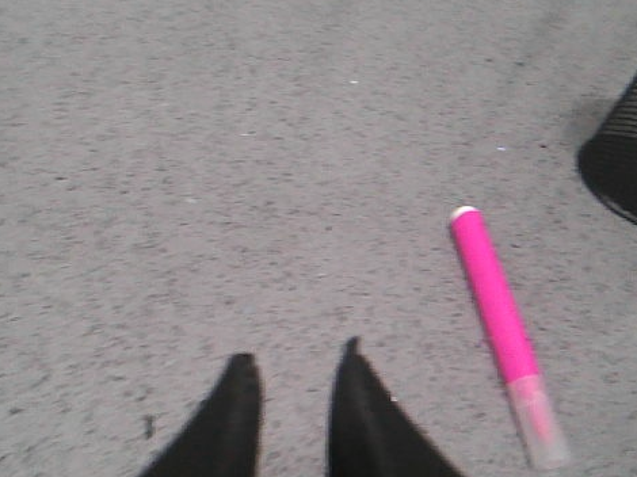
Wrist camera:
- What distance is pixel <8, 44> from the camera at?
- around 37.2 cm
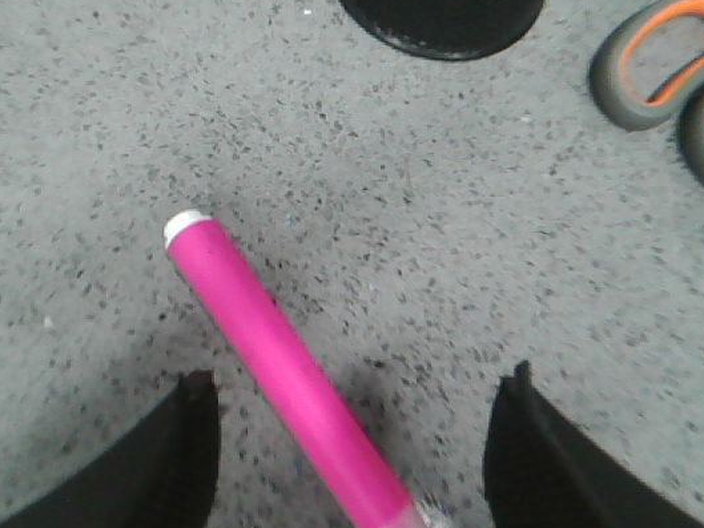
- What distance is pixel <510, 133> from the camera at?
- around 21.0 cm
